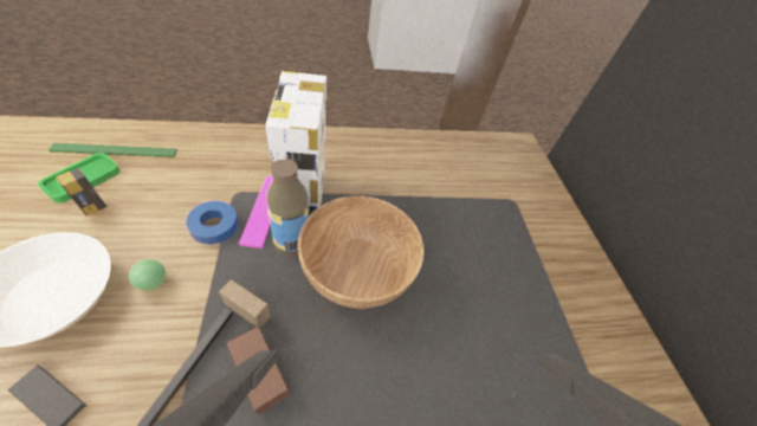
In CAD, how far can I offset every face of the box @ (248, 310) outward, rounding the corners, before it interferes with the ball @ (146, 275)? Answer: Roughly 83 millimetres
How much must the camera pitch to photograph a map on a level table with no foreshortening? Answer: Roughly 40°
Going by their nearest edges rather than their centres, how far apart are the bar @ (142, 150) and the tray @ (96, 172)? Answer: Roughly 10 millimetres
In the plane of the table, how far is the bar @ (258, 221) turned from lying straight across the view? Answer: Roughly 85°
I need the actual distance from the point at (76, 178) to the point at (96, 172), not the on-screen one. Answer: Roughly 99 millimetres
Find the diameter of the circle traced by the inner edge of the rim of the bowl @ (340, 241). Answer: Roughly 158 millimetres
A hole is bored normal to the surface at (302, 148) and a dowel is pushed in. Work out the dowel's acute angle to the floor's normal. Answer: Roughly 90°
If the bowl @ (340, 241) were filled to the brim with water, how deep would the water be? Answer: Roughly 65 millimetres
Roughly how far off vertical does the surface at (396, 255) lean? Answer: Roughly 38°
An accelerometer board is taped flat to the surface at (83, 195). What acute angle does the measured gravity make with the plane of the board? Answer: Roughly 0°
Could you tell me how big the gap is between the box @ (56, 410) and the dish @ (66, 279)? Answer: Roughly 25 millimetres
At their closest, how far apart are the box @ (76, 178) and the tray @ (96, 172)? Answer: Roughly 26 millimetres
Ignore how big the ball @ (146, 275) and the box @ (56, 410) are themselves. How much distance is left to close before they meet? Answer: Roughly 113 millimetres
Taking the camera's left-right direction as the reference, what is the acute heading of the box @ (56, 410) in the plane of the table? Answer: Roughly 29°
